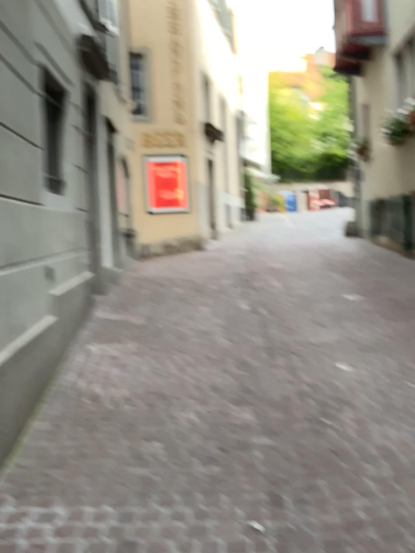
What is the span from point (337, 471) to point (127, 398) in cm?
159

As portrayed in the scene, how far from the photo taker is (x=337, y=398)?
151 inches

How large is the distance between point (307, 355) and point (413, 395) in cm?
115

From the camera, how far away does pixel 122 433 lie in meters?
3.41

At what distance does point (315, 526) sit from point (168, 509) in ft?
2.07

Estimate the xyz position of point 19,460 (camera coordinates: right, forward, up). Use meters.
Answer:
(-0.97, 3.09, -0.95)

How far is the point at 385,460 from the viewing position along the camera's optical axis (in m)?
2.95

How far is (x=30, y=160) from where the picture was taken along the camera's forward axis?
12.9 feet

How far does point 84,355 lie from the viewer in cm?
492

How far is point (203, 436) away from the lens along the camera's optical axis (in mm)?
3353

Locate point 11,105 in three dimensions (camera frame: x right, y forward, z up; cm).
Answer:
(-117, 348, 102)

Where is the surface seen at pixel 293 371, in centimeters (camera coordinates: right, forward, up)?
(65, 441, -71)

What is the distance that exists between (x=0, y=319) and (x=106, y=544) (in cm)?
130

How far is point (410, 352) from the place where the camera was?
4.62 metres

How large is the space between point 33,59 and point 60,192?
45.4 inches

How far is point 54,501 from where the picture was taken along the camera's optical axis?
106 inches

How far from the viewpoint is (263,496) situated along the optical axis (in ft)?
8.85
